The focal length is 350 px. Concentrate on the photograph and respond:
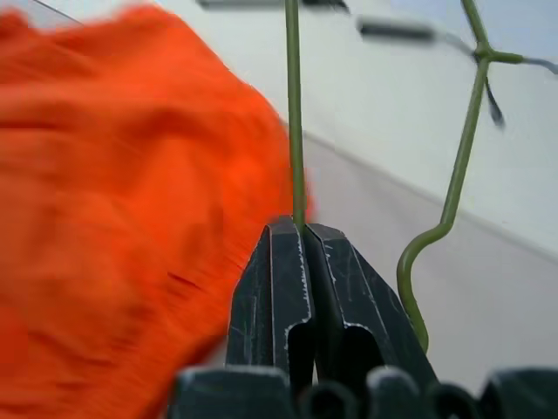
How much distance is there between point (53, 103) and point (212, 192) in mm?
108

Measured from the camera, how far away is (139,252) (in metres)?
0.16

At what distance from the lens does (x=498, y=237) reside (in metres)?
0.28

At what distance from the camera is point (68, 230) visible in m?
0.16

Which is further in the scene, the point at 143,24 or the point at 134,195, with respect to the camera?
the point at 143,24

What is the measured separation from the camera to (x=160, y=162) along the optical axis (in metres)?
0.20

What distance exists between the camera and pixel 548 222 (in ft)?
1.00

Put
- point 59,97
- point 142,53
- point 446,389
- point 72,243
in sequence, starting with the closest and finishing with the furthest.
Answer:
point 446,389
point 72,243
point 59,97
point 142,53

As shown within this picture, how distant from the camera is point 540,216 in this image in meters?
0.31

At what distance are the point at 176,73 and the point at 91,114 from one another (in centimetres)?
8.2

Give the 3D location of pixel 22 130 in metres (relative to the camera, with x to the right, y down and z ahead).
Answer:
(-0.139, -0.043, 0.187)

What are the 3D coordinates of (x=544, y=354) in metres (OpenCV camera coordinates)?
(0.174, 0.094, 0.219)

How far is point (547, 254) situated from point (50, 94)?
14.87 inches

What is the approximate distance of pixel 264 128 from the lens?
21.4 cm

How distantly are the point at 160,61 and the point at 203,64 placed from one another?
0.106 feet

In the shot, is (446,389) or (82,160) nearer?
(446,389)

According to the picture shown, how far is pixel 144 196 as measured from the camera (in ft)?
0.60

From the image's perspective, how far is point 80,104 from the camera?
198 millimetres

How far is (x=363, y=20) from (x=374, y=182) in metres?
0.33

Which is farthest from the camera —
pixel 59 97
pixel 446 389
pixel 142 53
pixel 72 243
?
pixel 142 53

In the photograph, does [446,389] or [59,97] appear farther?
[59,97]

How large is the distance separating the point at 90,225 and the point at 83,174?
0.04 meters

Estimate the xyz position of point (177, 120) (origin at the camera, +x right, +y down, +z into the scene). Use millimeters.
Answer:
(-58, -54, 207)
